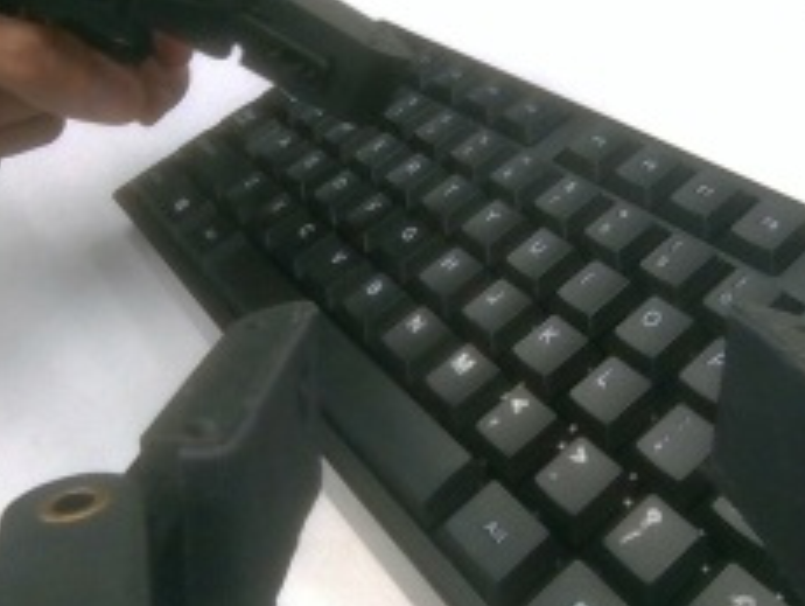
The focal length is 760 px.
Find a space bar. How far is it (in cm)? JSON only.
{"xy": [418, 460], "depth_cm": 16.6}
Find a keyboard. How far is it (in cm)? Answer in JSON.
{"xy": [526, 253], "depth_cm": 19.6}
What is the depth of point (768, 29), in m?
0.28
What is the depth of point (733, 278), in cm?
17.4
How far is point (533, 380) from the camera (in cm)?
17.3
